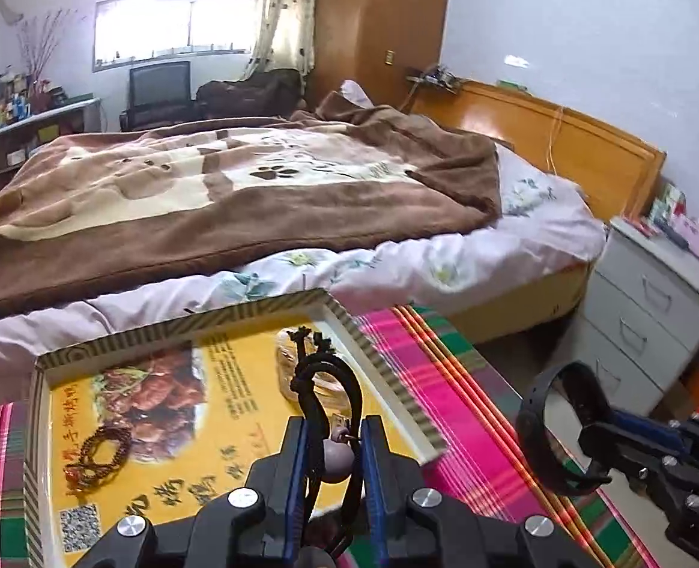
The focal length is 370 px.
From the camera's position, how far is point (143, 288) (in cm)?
50.1

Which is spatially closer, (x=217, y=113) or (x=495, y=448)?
(x=495, y=448)

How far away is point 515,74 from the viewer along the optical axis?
1457 mm

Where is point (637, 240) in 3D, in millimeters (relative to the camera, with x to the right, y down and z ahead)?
(732, -139, 729)

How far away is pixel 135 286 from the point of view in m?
0.507

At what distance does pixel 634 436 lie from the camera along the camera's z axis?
119 millimetres

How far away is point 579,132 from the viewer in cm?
116.0

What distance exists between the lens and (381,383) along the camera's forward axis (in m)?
0.331

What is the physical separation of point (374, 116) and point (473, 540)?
5.917ft

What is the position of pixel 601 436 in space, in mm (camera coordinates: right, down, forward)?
(118, 65, 130)

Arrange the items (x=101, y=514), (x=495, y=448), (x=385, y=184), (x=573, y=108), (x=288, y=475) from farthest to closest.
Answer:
(x=573, y=108) → (x=385, y=184) → (x=495, y=448) → (x=101, y=514) → (x=288, y=475)

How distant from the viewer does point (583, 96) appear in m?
1.166

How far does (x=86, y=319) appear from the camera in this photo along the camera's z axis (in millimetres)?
442

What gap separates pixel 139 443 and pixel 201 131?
5.342 ft

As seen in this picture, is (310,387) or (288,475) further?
(310,387)

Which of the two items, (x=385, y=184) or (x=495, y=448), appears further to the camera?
(x=385, y=184)

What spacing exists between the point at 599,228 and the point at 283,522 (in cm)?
125.4

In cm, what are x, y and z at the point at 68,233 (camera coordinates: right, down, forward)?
(-57.9, -12.6, 60.1)

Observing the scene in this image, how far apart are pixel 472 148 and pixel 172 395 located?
1.266 m

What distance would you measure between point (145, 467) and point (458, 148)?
4.410 ft

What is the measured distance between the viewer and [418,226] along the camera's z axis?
0.807 meters

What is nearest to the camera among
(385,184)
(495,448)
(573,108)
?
(495,448)

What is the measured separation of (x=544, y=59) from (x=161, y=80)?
2205mm
